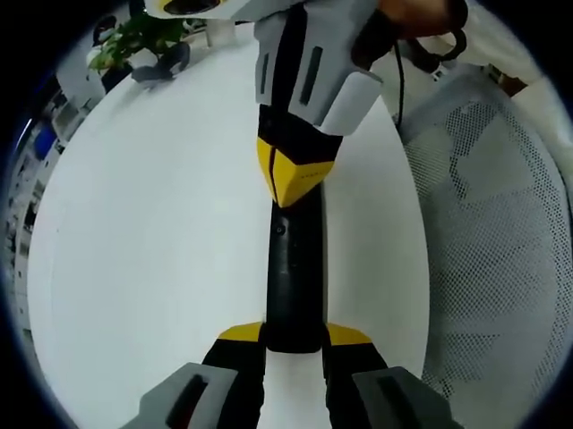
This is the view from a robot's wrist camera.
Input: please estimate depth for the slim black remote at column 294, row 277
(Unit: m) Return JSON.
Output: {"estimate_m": 0.124}
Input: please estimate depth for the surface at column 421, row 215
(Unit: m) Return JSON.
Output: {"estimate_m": 0.157}
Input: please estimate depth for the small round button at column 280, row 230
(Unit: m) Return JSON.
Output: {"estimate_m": 0.135}
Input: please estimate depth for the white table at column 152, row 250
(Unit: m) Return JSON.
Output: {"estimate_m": 0.140}
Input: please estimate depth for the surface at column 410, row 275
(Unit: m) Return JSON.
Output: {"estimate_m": 0.138}
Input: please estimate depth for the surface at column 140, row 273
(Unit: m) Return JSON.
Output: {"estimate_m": 0.131}
